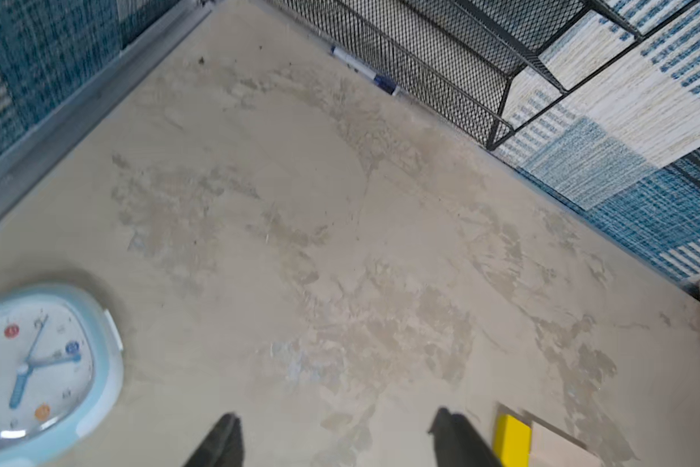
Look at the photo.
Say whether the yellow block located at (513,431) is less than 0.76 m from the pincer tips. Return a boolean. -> true
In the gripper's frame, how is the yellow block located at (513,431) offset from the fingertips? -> right by 0.159 m, down by 0.254 m and forward by 0.182 m
